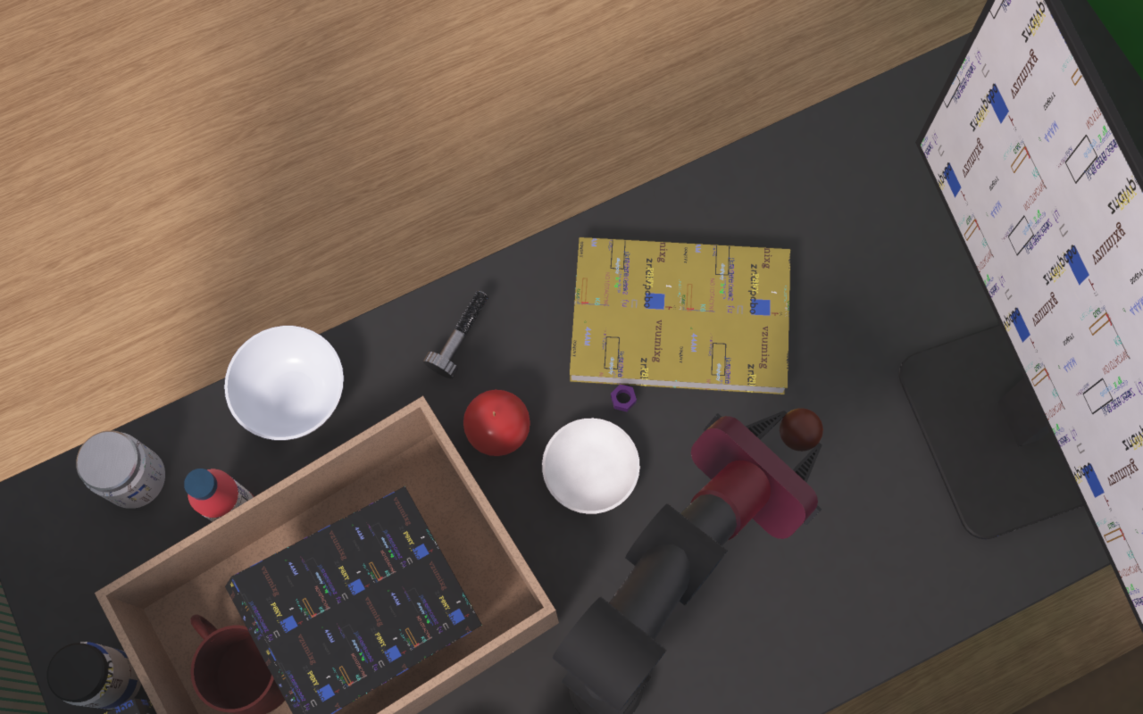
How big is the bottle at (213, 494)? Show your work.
Actual span ≈ 4.6 cm
Edges: (199, 512), (228, 476)
Span in the image = √((228 − 199)² + (512 − 476)²) = 46 px
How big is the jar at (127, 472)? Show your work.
Actual span ≈ 10.1 cm
Edges: (81, 446), (160, 491)
Span in the image = √((160 − 81)² + (491 − 446)²) = 91 px
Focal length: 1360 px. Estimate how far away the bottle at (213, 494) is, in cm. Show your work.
Distance from the camera = focal length × actual span ÷ span in the image = 1360 × 4.6 ÷ 46 = 136.0 cm
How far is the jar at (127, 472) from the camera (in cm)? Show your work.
Distance from the camera = focal length × actual span ÷ span in the image = 1360 × 10.1 ÷ 91 = 150.9 cm
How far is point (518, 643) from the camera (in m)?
1.406
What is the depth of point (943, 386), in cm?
151.3
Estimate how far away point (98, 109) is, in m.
2.588
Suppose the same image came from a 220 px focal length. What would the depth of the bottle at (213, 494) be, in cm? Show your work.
Distance from the camera = focal length × actual span ÷ span in the image = 220 × 4.6 ÷ 46 = 22.0 cm
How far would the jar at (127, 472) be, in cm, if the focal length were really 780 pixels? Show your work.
Distance from the camera = focal length × actual span ÷ span in the image = 780 × 10.1 ÷ 91 = 86.6 cm
